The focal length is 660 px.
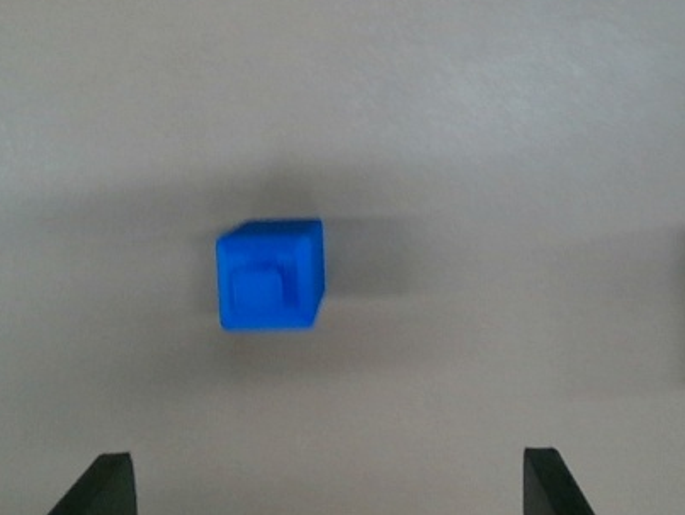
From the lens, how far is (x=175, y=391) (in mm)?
397

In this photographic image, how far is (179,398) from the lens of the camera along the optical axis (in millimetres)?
397

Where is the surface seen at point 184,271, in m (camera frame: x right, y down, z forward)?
(-0.091, 0.007, 0.385)

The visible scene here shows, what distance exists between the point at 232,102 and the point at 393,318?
0.503ft

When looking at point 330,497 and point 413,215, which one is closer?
point 413,215

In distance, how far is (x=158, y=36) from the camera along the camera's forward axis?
0.363 m

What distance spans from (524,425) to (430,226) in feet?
0.427

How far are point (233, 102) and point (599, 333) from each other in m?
0.247

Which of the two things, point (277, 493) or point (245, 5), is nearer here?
point (245, 5)

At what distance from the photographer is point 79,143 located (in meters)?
0.376

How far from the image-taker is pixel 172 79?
14.44 inches

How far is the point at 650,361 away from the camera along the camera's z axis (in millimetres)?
373

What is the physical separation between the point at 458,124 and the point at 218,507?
26.8cm

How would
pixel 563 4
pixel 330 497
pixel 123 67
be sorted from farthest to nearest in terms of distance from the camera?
pixel 330 497, pixel 123 67, pixel 563 4

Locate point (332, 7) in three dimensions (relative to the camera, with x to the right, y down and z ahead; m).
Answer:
(-0.006, -0.138, 0.354)

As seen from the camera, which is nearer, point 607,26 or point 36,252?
point 607,26

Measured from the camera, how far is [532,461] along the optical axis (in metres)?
0.131

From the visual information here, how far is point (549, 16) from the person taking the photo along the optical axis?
1.137 ft

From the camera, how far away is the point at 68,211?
383 mm

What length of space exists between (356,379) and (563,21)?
234 millimetres

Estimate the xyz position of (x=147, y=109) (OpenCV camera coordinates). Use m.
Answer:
(-0.110, -0.084, 0.371)

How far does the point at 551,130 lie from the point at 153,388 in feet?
0.901

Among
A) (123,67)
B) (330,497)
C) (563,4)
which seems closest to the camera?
(563,4)
